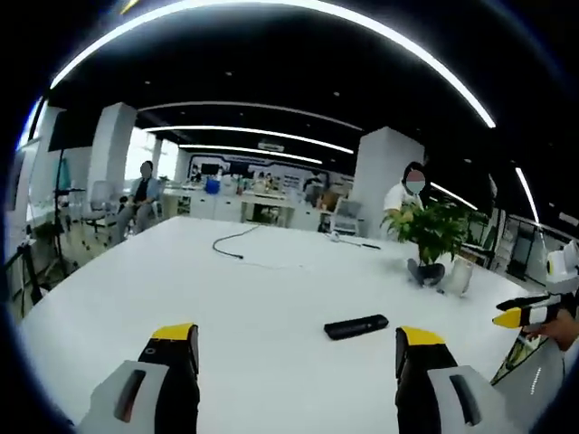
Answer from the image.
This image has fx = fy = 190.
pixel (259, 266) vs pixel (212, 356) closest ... pixel (212, 356)
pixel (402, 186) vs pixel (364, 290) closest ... pixel (364, 290)
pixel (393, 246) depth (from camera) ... 115.4 cm
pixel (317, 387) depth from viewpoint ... 20.4 cm
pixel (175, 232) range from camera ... 74.5 cm
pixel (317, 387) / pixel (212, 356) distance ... 16.3 cm
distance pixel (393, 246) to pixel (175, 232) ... 125.2 cm
